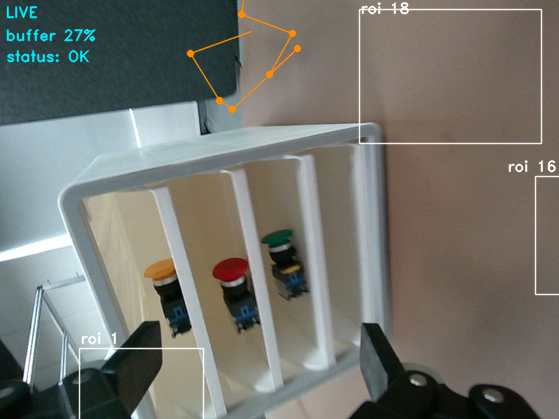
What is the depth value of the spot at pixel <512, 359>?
~27.1 cm
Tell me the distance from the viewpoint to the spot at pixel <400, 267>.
~37.4 cm
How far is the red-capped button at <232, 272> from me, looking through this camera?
~36.5 cm
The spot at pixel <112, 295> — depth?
~26.9 cm
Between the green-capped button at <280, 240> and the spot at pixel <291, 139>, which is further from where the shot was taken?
the green-capped button at <280, 240>
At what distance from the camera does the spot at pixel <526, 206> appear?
~23.4 cm
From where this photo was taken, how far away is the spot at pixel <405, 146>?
~32.4 cm
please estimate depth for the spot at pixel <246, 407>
~35.3 cm
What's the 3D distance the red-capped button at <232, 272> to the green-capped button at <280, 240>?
~6.6 cm
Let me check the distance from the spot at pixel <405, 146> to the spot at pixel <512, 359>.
~20.2 cm
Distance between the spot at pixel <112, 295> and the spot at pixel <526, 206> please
~31.6 cm
